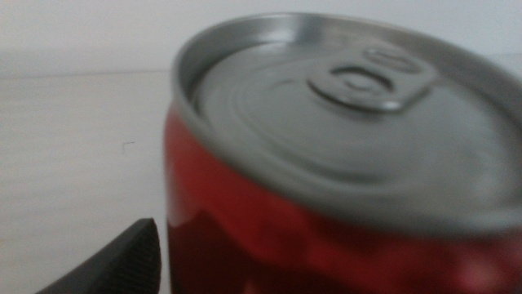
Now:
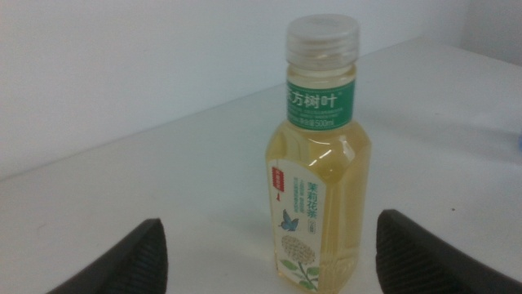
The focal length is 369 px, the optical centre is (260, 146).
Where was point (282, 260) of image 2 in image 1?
out of view
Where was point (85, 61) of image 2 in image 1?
out of view
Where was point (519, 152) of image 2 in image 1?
out of view
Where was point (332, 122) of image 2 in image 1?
out of view
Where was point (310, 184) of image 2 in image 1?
out of view
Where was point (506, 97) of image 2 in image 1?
out of view
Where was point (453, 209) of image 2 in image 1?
out of view
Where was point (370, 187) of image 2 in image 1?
out of view
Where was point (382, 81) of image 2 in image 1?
out of view
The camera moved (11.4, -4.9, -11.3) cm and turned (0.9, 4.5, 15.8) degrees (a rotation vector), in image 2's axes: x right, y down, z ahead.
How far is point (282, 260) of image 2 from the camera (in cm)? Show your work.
In image 1: out of view, so can't triangulate
Depth: about 29.5 cm
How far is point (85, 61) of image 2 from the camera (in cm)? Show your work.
In image 1: out of view, so can't triangulate
Depth: about 45.6 cm
